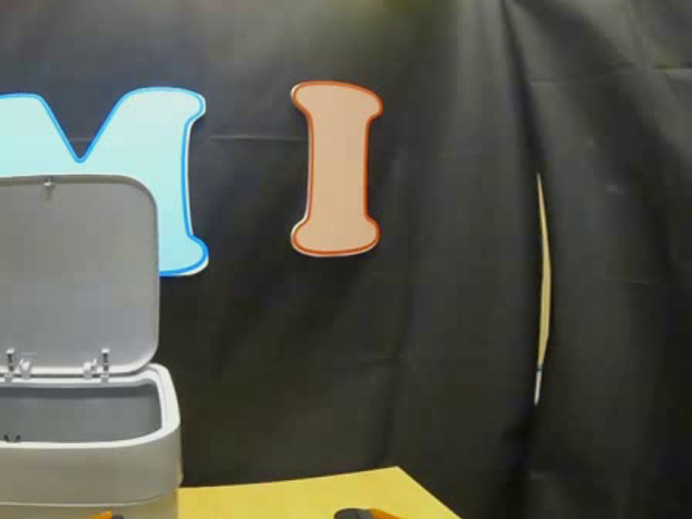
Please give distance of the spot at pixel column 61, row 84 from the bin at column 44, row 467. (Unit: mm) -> I get 584 millimetres.
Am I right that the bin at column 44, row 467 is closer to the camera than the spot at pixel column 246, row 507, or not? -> yep
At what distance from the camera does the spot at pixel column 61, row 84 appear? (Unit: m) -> 0.554 metres from the camera.
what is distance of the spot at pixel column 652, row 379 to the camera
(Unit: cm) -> Estimated at 61.9 centimetres.
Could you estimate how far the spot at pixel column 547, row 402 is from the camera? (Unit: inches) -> 29.7 inches from the camera.
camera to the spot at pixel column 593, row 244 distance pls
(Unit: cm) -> Looks like 70.4 centimetres.
